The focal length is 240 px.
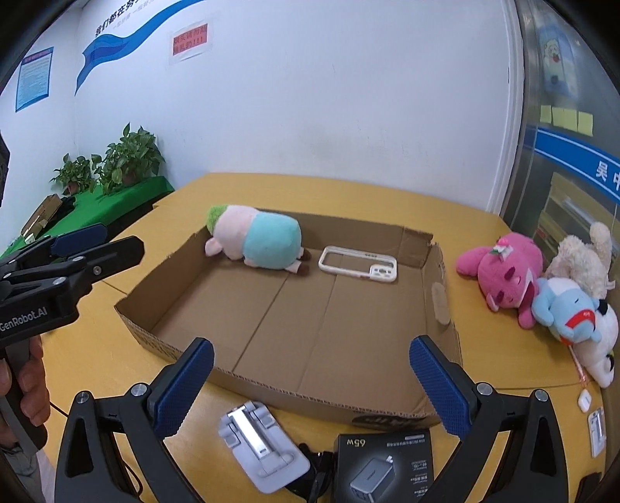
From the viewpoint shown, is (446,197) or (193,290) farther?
(446,197)

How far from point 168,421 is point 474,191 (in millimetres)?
1063

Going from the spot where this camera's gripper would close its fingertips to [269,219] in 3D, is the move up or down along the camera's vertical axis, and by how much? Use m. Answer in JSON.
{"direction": "up", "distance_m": 0.121}

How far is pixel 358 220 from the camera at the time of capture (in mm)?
451

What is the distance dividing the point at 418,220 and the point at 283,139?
61.8cm

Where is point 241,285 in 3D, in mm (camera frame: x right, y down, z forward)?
(-122, 30, 411)

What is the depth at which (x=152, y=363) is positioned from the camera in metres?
0.28

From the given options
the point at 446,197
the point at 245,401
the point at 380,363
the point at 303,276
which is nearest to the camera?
the point at 245,401

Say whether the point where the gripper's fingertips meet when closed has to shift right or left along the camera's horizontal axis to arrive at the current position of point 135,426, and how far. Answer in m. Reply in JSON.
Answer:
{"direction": "left", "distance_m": 0.053}

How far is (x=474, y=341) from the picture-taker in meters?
0.32

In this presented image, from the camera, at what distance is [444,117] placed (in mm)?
633

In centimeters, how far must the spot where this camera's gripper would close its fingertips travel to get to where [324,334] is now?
21.3

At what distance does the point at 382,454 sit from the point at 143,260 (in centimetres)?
59.7

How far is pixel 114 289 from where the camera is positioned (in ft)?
1.30

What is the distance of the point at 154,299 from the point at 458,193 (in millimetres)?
1029

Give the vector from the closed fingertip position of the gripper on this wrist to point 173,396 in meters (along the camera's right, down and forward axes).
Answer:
(-0.050, 0.009, -0.063)

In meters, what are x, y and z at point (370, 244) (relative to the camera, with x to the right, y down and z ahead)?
(0.121, -0.048, 0.466)

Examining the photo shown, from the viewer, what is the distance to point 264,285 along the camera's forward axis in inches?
16.24

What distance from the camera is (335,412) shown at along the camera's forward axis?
0.20 meters

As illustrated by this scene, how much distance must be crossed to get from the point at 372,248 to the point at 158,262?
0.48 metres

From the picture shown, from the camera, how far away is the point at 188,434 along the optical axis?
0.21 metres

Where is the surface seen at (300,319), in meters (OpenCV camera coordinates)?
(-0.014, 0.077, 0.355)

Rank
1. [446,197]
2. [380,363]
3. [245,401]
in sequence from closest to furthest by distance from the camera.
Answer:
[245,401] < [380,363] < [446,197]

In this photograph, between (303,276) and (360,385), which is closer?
(360,385)

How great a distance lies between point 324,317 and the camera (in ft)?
1.17

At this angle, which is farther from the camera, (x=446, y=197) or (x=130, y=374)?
(x=446, y=197)

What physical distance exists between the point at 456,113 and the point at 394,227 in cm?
63.4
